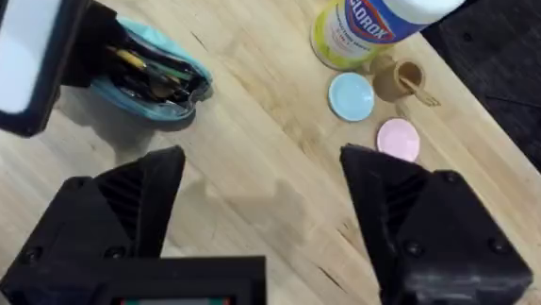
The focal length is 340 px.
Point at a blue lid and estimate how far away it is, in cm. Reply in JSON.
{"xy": [352, 92], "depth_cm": 55.6}
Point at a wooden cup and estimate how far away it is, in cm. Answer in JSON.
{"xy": [389, 69], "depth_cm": 54.2}
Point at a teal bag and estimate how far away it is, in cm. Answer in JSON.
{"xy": [158, 111], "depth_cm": 41.9}
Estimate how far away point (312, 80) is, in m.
0.554
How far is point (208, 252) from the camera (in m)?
0.483
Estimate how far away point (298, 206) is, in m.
0.522
